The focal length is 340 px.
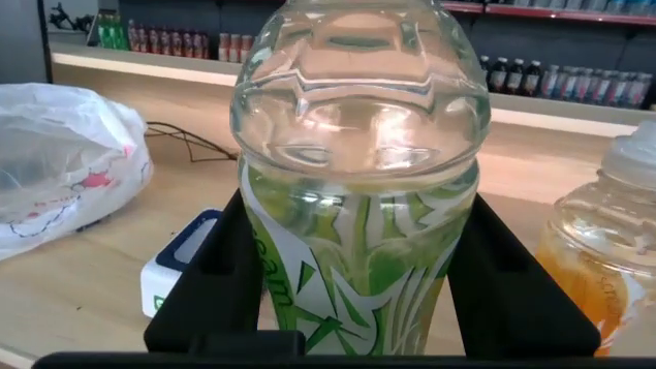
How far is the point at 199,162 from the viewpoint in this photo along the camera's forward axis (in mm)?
616

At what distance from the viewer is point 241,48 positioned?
1694mm

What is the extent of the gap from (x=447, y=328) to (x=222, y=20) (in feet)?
6.198

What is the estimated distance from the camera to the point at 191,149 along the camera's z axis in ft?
2.169

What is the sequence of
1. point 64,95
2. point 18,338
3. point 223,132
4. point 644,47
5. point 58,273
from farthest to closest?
1. point 644,47
2. point 223,132
3. point 64,95
4. point 58,273
5. point 18,338

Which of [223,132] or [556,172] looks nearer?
[556,172]

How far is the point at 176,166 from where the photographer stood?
594 millimetres

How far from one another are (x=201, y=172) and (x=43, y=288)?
0.287 m

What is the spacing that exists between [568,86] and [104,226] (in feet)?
5.526

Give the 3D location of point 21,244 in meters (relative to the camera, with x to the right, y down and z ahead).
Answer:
(-0.334, 0.065, 0.362)

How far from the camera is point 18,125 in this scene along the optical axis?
0.476 metres

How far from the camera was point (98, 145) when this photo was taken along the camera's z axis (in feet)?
1.778

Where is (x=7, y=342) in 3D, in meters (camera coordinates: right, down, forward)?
(-0.271, 0.134, 0.282)

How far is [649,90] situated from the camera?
1.361m

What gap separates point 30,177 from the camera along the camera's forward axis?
1.652 ft

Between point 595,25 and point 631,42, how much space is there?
0.528 feet

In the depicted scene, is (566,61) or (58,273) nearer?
(58,273)

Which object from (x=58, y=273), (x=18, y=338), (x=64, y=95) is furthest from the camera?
(x=64, y=95)

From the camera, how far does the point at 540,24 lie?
145.4 cm

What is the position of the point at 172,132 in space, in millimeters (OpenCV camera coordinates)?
(-332, -110, 712)

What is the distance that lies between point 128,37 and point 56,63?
1340 mm

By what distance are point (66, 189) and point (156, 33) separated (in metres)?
1.550

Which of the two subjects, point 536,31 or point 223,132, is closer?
point 223,132
